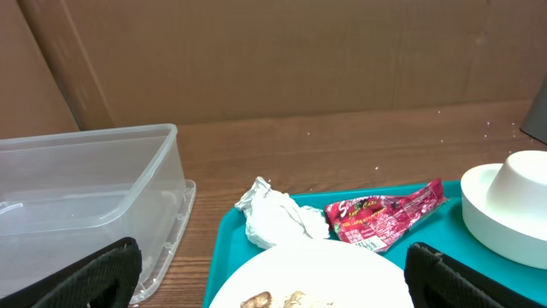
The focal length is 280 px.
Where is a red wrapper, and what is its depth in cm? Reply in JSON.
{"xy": [371, 221], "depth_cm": 30.3}
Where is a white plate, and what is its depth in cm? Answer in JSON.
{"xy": [329, 269], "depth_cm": 25.6}
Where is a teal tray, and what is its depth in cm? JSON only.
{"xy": [441, 231], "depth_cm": 29.9}
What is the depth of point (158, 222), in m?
0.299
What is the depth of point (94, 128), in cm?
67.8
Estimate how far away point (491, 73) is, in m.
0.545
